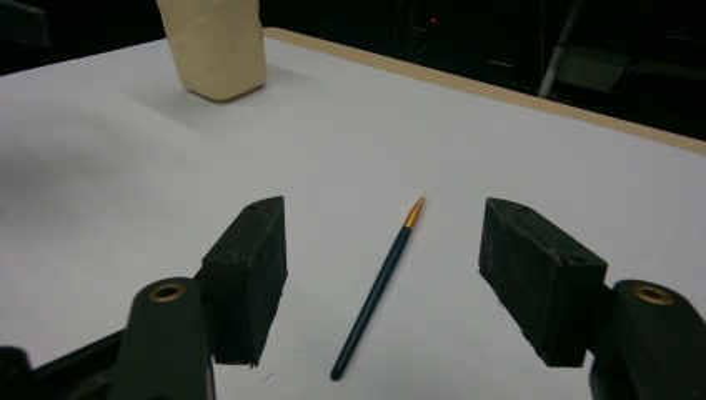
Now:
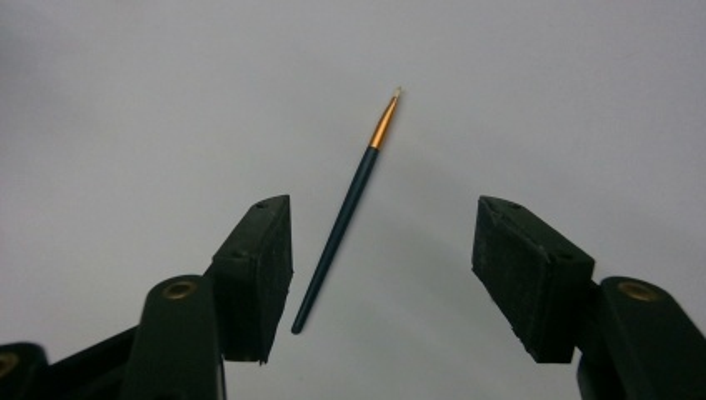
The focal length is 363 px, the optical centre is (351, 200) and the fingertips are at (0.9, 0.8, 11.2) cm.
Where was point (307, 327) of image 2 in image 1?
[345, 375]
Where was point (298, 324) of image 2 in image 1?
[337, 372]
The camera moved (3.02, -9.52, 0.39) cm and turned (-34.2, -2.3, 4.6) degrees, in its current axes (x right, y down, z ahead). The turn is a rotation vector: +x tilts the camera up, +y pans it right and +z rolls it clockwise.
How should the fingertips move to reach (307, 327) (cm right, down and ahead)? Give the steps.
In image 1: (345, 375)
Lens distortion: small
Corrected for the turn = (345, 375) rotated by (34.2, 2.3, -4.6) degrees = (364, 146)
Shift in y = 146 - 327 = -181 px
Pixels from centre = 146 - 200 = -54 px
Depth = (focal length × move down - pixels from centre × move ahead) / shift = (363 × (-9.52) - (-54) × 0.39) / (-181) = (-3455.76 - (-21.06)) / (-181) = -3434.7 / (-181) = 19.0 cm
Right of the camera = (x - centre x) × depth / focal length = (307 - 351) × 19.0 / 363 = -2.3 cm
Down from the camera = (y - centre y) × depth / focal length = (327 - 200) × 19.0 / 363 = 6.6 cm
From the fingertips = (right, down, depth) - fingertips = (-2.3, 6.6, 19.0) - (0.9, 0.8, 11.2) = (-3.2, 5.8, 7.8) cm
Between the fingers? no
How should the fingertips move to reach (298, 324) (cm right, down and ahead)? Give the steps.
In image 1: (337, 372)
Lens distortion: small
Corrected for the turn = (337, 372) rotated by (34.2, 2.3, -4.6) degrees = (357, 144)
Shift in y = 144 - 324 = -180 px
Pixels from centre = 144 - 200 = -56 px
Depth = (focal length × move down - pixels from centre × move ahead) / shift = (363 × (-9.52) - (-56) × 0.39) / (-180) = (-3455.76 - (-21.84)) / (-180) = -3433.92 / (-180) = 19.1 cm
Right of the camera = (x - centre x) × depth / focal length = (298 - 351) × 19.1 / 363 = -2.8 cm
Down from the camera = (y - centre y) × depth / focal length = (324 - 200) × 19.1 / 363 = 6.5 cm
From the fingertips = (right, down, depth) - fingertips = (-2.8, 6.5, 19.1) - (0.9, 0.8, 11.2) = (-3.7, 5.7, 7.9) cm
Between the fingers? no
